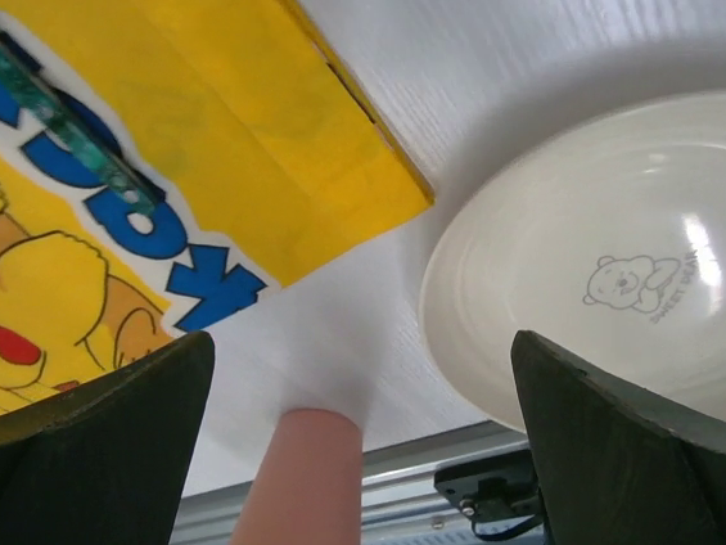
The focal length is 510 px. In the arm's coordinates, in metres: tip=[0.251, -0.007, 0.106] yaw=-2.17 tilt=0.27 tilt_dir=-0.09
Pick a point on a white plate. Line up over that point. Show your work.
White plate: at (626, 242)
Going straight down, the gripper lands at: (389, 199)
Gap right in the image: about 0.102 m
Gap up in the image: about -0.013 m
Image right, in the arm's axes = (cos(yaw), sin(yaw)) = (cos(-2.17), sin(-2.17)) = (-0.564, -0.826)
Image up, in the arm's axes = (-sin(yaw), cos(yaw)) = (0.826, -0.564)
Move = gap right * image right + gap up * image up = 0.102 * (-0.564, -0.826) + (-0.013) * (0.826, -0.564) = (-0.068, -0.077) m
Goal = tip + move = (0.251, -0.007) + (-0.068, -0.077) = (0.183, -0.084) m
Length of the move = sqrt((-0.068)^2 + (-0.077)^2) = 0.103 m
Lined up before the move (within 0.02 m)? 0.103 >= 0.02, so no
